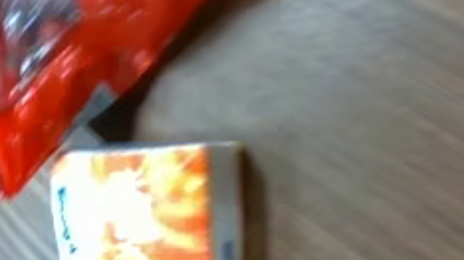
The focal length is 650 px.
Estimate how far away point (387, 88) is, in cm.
20.8
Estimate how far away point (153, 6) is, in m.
0.231
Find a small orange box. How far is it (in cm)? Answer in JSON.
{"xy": [147, 209], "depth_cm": 23.1}
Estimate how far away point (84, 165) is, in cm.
25.0
